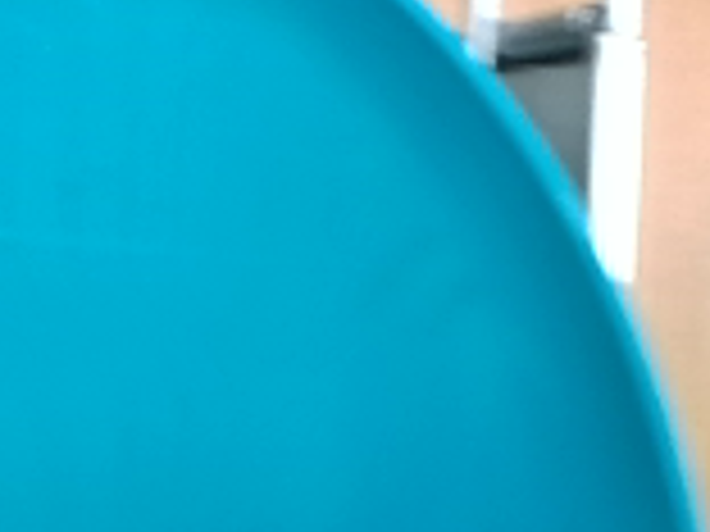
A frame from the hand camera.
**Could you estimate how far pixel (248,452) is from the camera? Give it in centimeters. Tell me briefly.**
That's 16.1 cm.

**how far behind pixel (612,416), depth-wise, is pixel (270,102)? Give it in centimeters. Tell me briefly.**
It's 2.7 cm deeper.

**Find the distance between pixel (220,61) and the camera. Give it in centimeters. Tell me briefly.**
It's about 15.9 cm away.

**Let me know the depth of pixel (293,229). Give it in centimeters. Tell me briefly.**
Around 15.5 cm.

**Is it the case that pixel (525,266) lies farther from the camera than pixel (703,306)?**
no

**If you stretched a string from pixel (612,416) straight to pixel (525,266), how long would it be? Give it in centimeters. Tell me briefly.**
About 1.7 cm.

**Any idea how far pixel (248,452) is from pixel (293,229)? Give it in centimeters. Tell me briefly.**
roughly 2.7 cm

